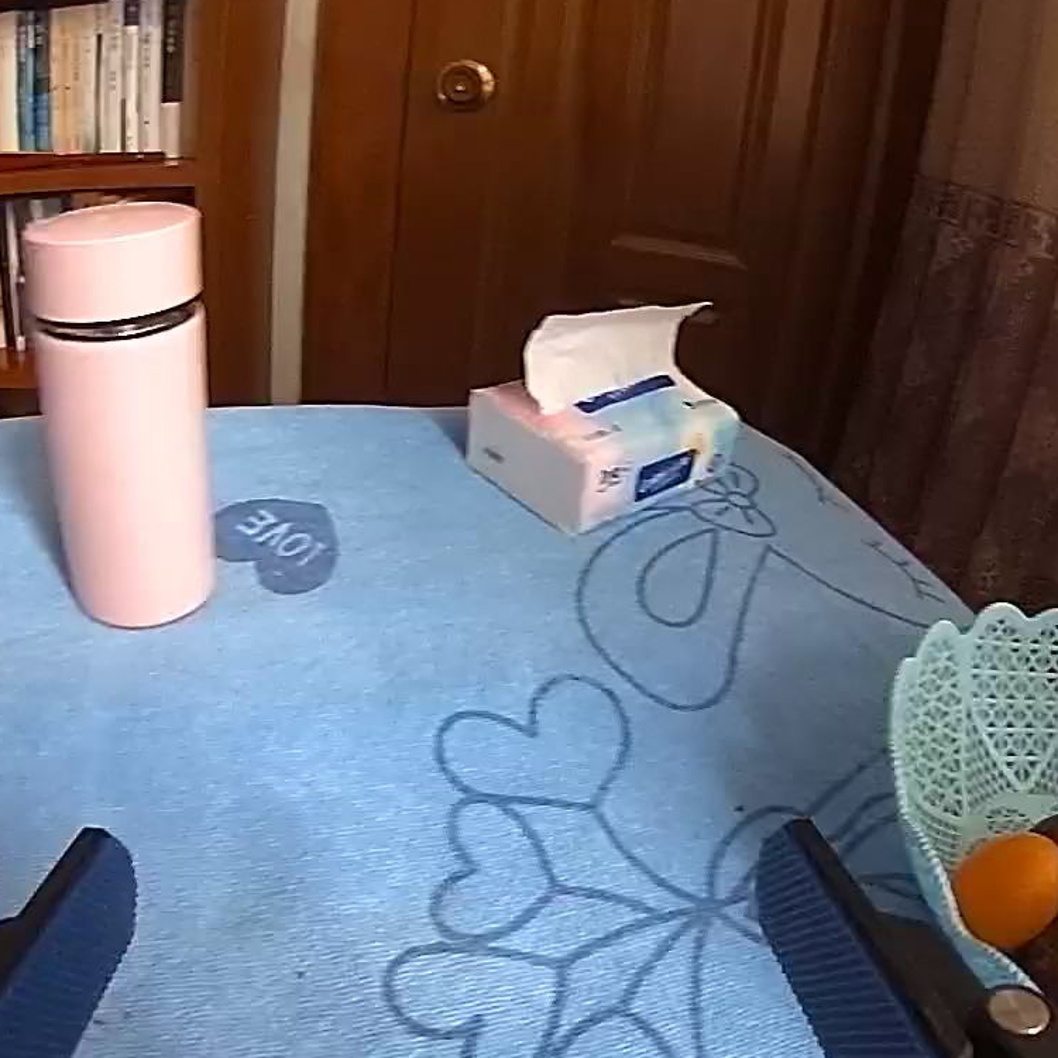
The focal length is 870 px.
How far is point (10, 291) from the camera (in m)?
1.012
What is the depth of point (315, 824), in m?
0.268
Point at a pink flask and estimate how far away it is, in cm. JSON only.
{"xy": [113, 278], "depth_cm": 25.8}
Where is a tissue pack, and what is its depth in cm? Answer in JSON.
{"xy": [607, 430], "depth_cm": 41.9}
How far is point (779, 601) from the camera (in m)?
0.390
